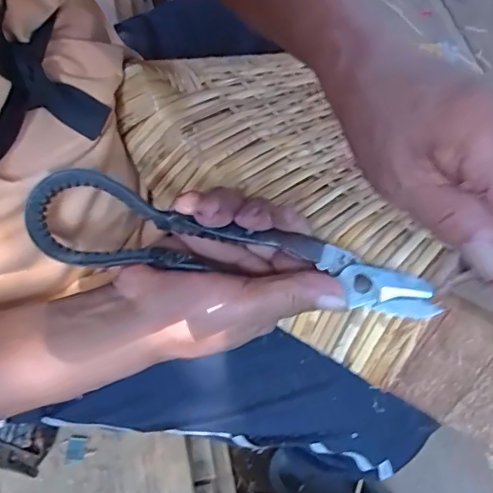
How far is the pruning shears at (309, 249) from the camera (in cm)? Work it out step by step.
Edge pixels: (26, 222), (434, 288)
True size across the line of sight ≈ 23.5 cm
Size in pixels = √((434 - 26)² + (288 - 222)²) = 413 px
Focal length ≈ 510 px
Depth = focal length × true size / size in pixels = 510 × 23.5 / 413 = 29.0 cm
